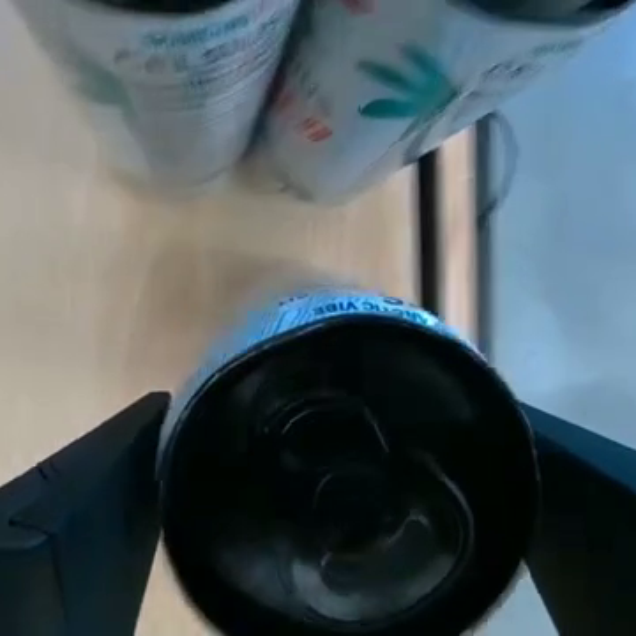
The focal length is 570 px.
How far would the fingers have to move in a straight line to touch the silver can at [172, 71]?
7.1 cm.

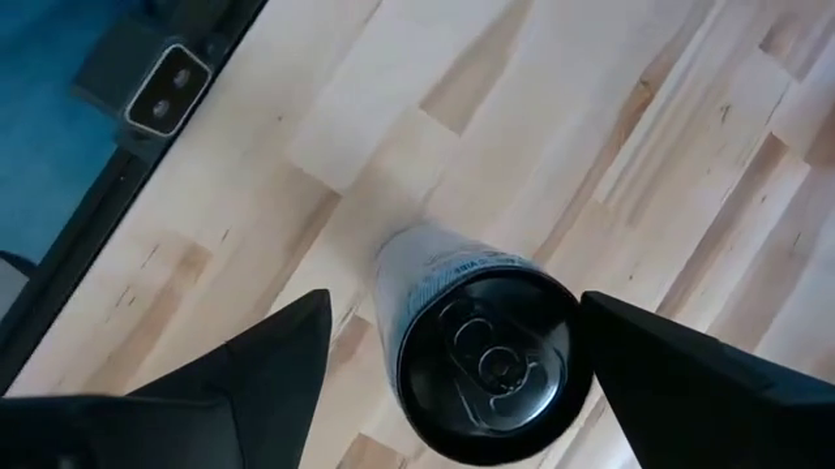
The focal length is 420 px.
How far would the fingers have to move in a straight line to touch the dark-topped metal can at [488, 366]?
1.6 cm.

